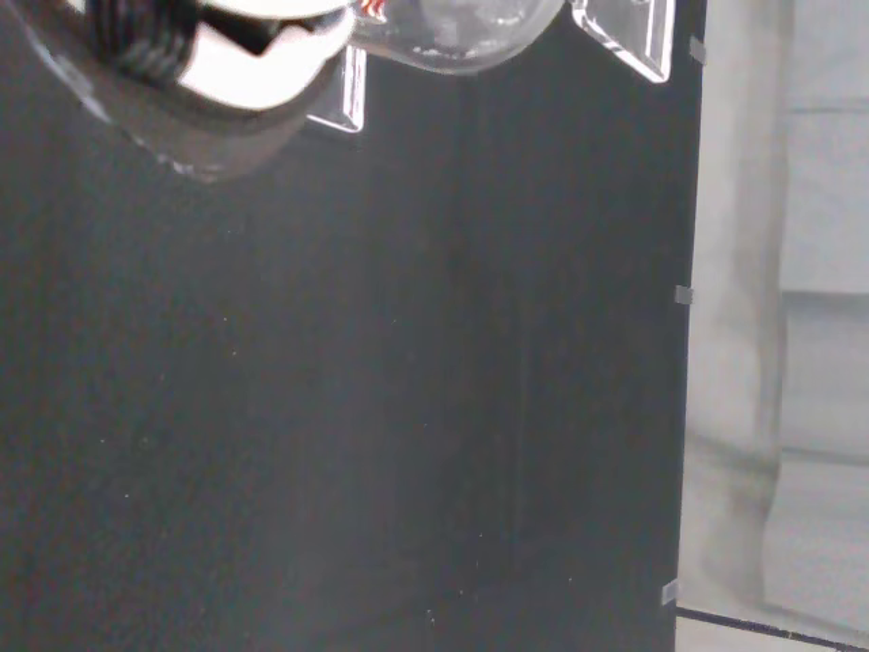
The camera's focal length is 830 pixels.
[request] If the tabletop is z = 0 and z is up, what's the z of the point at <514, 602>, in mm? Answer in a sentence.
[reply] Its height is 0 mm.
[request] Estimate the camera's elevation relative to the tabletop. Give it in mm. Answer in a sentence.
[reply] It's 302 mm up.
